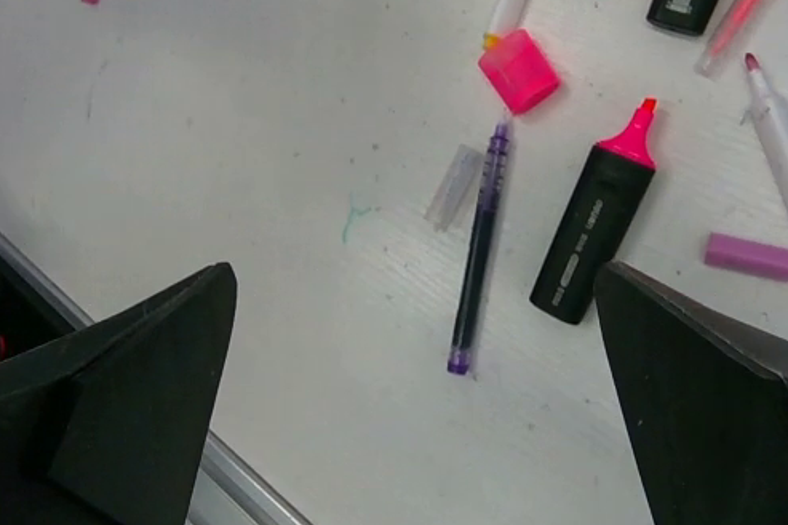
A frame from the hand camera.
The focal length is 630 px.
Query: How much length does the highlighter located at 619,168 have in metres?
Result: 0.098
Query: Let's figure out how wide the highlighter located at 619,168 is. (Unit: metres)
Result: 0.026
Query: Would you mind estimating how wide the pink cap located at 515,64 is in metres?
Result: 0.025
